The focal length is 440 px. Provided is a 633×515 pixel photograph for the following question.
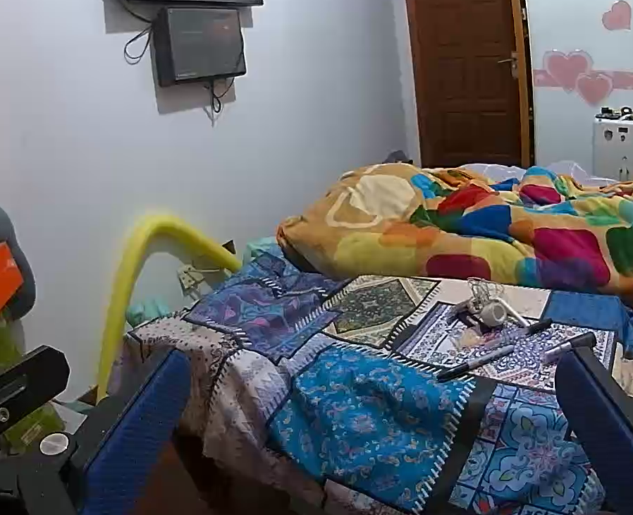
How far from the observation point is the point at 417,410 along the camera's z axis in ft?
1.85

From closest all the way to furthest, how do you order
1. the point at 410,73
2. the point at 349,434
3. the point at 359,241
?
the point at 349,434
the point at 359,241
the point at 410,73

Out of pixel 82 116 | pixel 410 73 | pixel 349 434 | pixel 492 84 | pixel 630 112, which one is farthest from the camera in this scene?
pixel 410 73

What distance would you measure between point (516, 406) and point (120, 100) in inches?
56.29

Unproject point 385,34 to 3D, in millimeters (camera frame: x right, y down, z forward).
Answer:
(482, -1639, 2881)

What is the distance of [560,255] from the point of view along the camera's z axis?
776 millimetres

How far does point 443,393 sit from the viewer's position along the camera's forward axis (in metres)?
0.56

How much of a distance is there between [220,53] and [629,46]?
2.14 metres

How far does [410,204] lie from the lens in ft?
3.66

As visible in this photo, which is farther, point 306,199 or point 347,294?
point 306,199

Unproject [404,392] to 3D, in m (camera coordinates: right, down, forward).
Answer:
(0.121, 0.192, 0.584)

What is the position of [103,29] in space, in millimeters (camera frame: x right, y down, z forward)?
(-736, -734, 1185)

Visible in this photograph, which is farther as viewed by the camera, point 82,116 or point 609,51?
point 609,51

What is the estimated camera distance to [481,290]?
77.7 cm

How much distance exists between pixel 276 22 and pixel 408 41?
1517mm

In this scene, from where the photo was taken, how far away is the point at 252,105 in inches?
73.10

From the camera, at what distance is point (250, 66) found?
181.1cm

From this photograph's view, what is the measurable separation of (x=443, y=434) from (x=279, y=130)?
176.6 cm

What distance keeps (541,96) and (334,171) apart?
130.3 centimetres

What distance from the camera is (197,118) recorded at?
63.29 inches

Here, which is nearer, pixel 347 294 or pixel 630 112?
pixel 347 294

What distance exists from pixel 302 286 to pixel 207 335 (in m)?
0.27

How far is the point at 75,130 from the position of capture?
1184 millimetres
